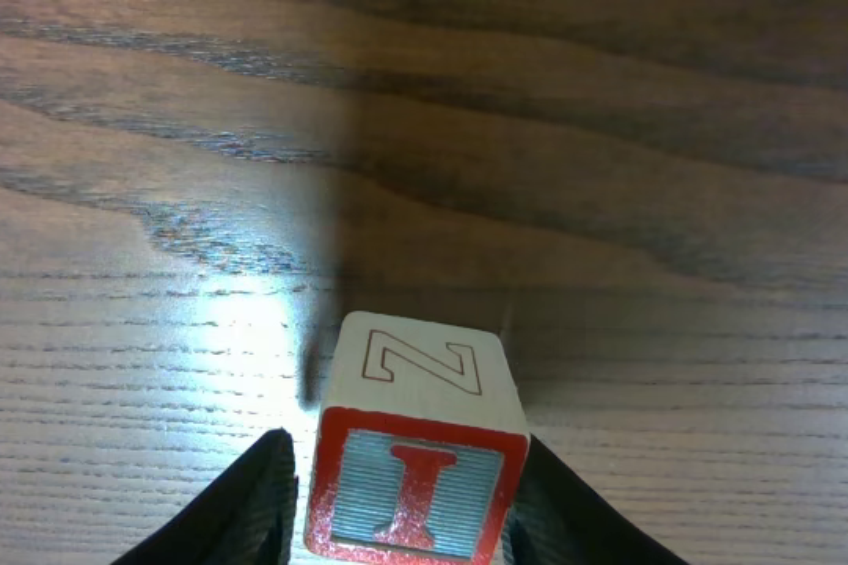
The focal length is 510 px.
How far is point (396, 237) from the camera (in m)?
0.092
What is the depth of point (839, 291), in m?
0.093
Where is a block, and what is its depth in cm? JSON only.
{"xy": [423, 437], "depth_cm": 7.4}
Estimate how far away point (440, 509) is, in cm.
7.8
